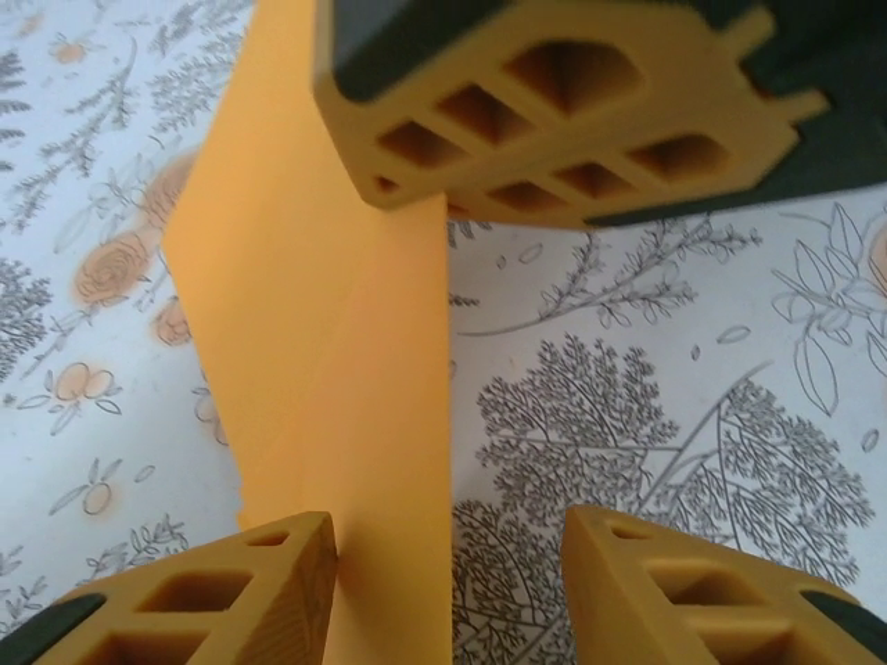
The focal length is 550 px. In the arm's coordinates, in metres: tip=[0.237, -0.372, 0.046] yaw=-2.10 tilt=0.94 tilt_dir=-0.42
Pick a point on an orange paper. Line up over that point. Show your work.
Orange paper: at (287, 342)
Where the gripper would land: (448, 535)
Error right in the picture ≈ -0.042 m
Error up in the picture ≈ 0.047 m
Picture right, in the arm's axes = (cos(yaw), sin(yaw)) = (cos(-2.10), sin(-2.10)) = (-0.505, -0.863)
Picture up, in the arm's axes = (-sin(yaw), cos(yaw)) = (0.863, -0.505)
Move = error right × picture right + error up × picture up = -0.042 × (-0.505, -0.863) + 0.047 × (0.863, -0.505) = (0.062, 0.013) m
Goal = tip + move = (0.237, -0.372) + (0.062, 0.013) = (0.299, -0.359) m
Length of the move = √(0.062² + 0.013²) = 0.063 m
Lined up before the move (within 0.02 m)? 0.063 ≥ 0.02, so no
